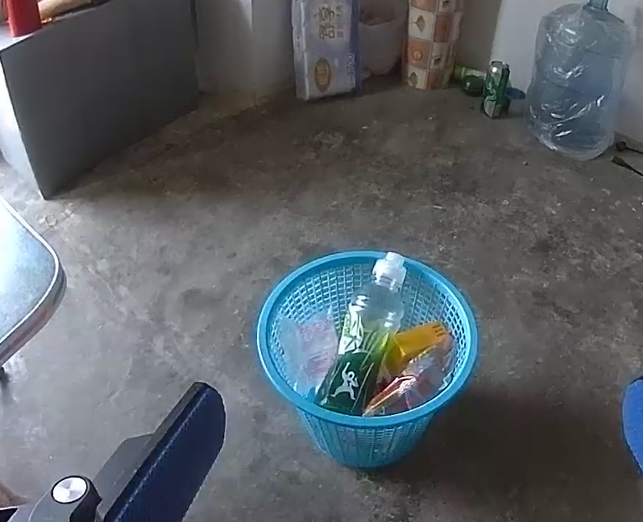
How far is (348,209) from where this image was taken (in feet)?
3.444

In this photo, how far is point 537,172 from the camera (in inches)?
45.18

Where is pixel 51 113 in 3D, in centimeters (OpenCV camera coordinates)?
(-65.7, -33.2, 101.7)

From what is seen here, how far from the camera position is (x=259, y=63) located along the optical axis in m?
1.357

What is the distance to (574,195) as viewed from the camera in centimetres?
107.7

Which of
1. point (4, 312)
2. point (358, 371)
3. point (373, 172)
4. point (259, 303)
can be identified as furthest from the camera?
point (373, 172)

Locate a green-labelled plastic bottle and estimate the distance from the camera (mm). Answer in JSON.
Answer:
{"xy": [366, 333], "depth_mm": 582}

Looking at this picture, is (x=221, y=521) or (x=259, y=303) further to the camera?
(x=259, y=303)

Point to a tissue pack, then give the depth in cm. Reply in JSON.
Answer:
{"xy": [329, 10], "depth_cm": 125.3}

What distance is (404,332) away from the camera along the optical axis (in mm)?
601

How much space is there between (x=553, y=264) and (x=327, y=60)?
2.794 ft

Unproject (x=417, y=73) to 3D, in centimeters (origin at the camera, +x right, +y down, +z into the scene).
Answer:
(28.5, -58.6, 145.2)

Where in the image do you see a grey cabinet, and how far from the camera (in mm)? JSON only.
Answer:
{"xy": [86, 79], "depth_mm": 1050}

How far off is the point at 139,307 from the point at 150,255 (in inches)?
5.28

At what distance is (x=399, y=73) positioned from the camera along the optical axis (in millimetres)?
1543

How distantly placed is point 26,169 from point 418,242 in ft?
3.259

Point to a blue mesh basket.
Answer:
[296,312]

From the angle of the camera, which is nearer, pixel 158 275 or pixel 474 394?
pixel 474 394

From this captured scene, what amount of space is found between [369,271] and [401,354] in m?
0.121

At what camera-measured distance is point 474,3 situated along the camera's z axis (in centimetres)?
137.6

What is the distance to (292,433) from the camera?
0.688 metres
